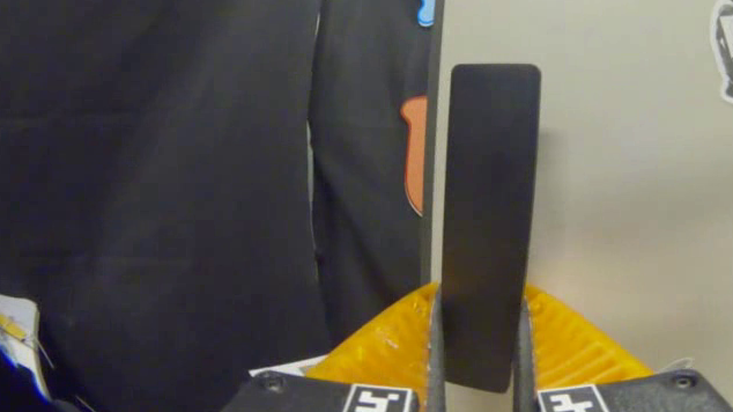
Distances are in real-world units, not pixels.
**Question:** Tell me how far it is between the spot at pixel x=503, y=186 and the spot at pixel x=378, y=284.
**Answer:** 87.2 centimetres.

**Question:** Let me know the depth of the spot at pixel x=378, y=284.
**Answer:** 95.0 centimetres.

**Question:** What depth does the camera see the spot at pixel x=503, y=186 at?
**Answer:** 11.1 centimetres.

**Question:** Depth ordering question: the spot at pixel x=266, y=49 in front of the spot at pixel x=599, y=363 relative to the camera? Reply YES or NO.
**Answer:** NO.

